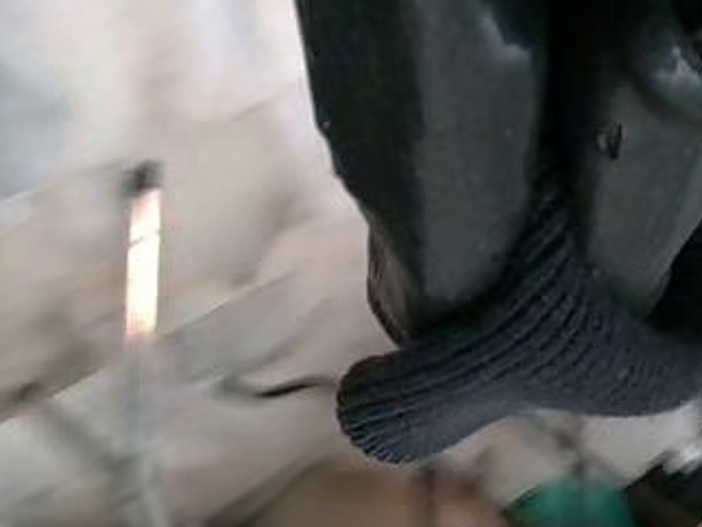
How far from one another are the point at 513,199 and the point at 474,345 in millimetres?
13

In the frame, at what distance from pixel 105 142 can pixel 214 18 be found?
19.9 centimetres

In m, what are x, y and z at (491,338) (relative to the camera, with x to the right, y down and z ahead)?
(0.012, 0.006, 0.071)

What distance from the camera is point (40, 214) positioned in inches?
44.16

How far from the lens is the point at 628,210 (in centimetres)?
6.5

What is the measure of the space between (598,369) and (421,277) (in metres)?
0.018

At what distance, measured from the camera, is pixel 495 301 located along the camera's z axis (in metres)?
0.070

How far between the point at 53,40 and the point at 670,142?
975 mm

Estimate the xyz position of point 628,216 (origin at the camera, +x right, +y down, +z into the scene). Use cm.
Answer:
(2.1, -0.4, 6.5)

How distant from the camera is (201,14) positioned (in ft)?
3.240

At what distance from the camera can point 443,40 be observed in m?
0.079

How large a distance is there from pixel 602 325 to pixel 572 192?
0.012m

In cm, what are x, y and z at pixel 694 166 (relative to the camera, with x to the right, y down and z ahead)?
(2.6, -0.7, 6.4)

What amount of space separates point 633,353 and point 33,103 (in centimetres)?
101.3

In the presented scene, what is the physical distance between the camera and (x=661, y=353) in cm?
7.8

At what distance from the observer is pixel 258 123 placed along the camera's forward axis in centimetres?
112.5

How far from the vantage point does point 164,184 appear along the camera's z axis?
114.8cm

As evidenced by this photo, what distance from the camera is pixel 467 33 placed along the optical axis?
0.256 feet
